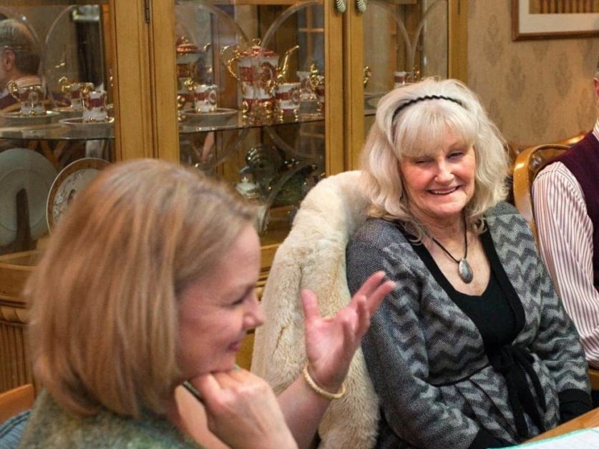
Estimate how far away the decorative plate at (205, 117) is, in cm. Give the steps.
Edges: (180, 117), (235, 117)
Actual size ≈ 14.6 cm
Size in the image = 235 - 180 = 55 px
Focal length ≈ 1120 px
Distance = focal length × actual size / size in the image = 1120 × 14.6 / 55 = 297.3 cm
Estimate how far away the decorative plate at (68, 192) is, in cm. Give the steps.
Edges: (107, 161), (48, 228)
Actual size ≈ 21.8 cm
Size in the image = √((107 - 48)² + (228 - 161)²) = 89 px
Distance = focal length × actual size / size in the image = 1120 × 21.8 / 89 = 274.3 cm
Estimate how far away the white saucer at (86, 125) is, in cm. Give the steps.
Edges: (59, 121), (114, 121)
Actual size ≈ 13.4 cm
Size in the image = 114 - 59 = 55 px
Distance = focal length × actual size / size in the image = 1120 × 13.4 / 55 = 272.9 cm
